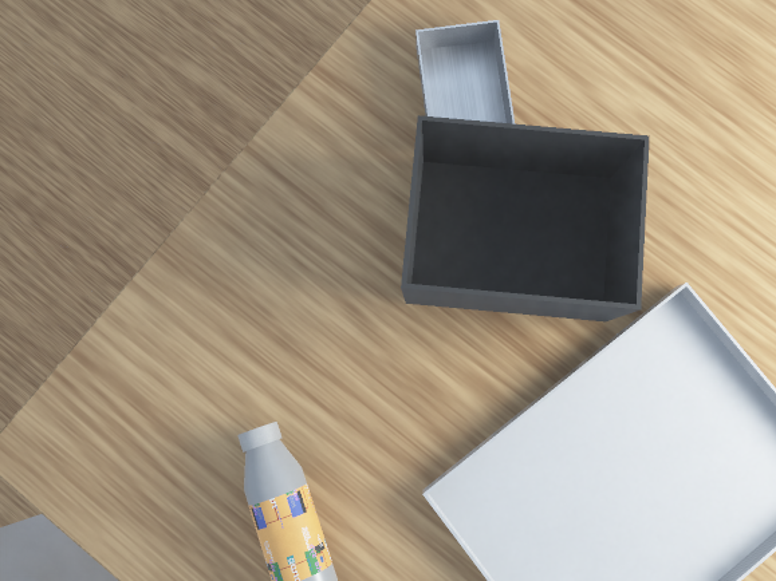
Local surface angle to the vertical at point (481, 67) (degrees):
90
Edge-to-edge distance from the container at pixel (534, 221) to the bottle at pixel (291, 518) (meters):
0.132
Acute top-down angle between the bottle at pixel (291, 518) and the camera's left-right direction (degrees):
71
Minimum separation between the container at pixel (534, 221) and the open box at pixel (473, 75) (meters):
0.005
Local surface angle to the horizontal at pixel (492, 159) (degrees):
90
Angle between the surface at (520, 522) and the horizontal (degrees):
0
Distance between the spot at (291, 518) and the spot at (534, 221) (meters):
0.291
